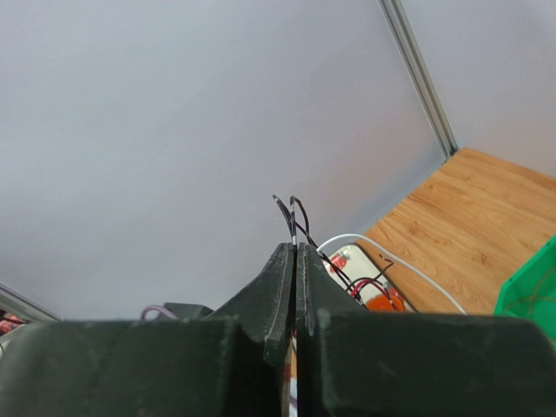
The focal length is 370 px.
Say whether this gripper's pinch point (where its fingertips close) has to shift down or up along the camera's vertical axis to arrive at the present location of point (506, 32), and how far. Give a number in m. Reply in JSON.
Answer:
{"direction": "up", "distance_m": 0.319}

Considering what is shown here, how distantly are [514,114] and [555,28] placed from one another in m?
0.227

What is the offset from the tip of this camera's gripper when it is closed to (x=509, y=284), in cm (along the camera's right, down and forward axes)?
(37.5, 10.8, 44.3)

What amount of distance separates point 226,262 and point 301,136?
1.189 feet

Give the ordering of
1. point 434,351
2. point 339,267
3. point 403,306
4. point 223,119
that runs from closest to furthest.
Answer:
point 434,351
point 403,306
point 223,119
point 339,267

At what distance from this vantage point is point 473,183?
879 mm

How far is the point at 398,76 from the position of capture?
0.894m

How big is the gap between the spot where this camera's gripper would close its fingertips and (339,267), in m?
0.817

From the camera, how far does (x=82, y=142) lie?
0.731 metres

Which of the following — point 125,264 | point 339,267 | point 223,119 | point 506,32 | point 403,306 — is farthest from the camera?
point 339,267

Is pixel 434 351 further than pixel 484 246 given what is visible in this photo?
No

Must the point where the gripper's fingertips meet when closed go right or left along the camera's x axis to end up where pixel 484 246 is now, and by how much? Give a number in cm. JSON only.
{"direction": "right", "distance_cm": 42.2}

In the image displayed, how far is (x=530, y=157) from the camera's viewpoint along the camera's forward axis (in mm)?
781

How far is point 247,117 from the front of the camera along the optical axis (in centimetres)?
81.6

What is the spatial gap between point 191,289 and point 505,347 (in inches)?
38.01

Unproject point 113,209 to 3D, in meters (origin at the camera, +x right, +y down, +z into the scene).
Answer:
(-0.347, 0.002, 0.803)

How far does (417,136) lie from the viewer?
0.986 meters

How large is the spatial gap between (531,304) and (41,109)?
931 millimetres

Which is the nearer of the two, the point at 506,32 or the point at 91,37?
the point at 506,32

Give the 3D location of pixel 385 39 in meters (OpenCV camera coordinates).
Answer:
(0.249, -0.390, 0.845)

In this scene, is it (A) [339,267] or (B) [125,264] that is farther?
(A) [339,267]

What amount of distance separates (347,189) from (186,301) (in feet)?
1.654

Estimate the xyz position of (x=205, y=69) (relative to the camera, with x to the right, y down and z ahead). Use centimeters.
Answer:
(-14.4, -27.6, 74.7)

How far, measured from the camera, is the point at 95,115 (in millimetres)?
717

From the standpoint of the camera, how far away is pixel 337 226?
102.2cm

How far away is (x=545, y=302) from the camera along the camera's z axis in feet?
2.011

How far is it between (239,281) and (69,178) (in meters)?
0.467
